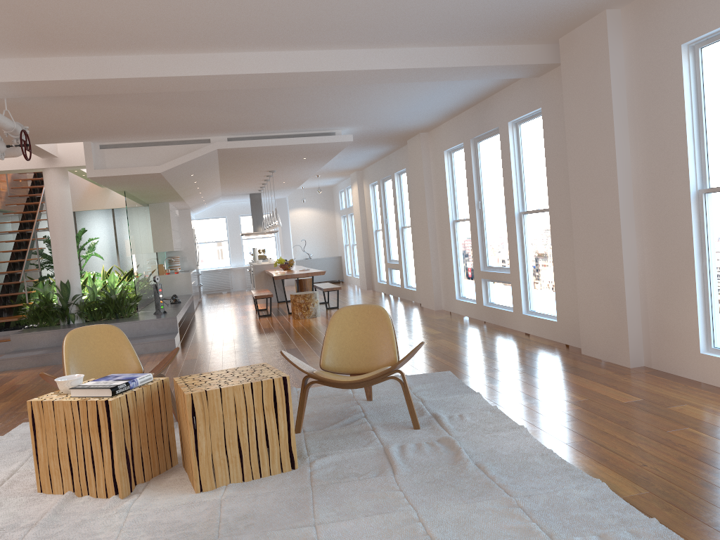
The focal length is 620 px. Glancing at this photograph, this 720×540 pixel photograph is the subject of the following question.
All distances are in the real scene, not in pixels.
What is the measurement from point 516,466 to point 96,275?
1059 cm

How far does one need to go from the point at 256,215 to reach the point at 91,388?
12.3 m

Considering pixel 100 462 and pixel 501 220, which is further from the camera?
pixel 501 220

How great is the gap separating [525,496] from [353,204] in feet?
40.1

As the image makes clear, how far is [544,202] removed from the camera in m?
6.47

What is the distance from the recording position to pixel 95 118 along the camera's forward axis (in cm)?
651

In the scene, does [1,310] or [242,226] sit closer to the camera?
[1,310]

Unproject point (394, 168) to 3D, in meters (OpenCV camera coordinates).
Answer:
(0.63, -1.87, 11.45)

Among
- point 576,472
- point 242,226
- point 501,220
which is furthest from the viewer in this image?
point 242,226

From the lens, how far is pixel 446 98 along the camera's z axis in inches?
280

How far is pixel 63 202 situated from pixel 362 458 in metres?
7.06

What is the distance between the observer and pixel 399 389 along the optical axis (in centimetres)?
486

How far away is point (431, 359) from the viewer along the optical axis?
19.6ft

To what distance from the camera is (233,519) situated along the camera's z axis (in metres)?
2.82

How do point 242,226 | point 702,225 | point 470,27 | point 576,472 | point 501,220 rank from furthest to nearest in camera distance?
point 242,226 > point 501,220 > point 470,27 > point 702,225 > point 576,472

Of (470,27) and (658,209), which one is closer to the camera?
(658,209)

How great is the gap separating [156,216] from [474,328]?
7.63 meters

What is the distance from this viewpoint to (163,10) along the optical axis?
4.04 meters

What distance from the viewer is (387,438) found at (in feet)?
12.3

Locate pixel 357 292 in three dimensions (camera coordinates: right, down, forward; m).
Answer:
(-0.05, 0.51, 13.79)

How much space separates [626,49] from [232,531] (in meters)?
4.38

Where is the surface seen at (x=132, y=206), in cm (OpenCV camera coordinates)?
(-376, -105, 1030)

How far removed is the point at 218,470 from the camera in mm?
3210
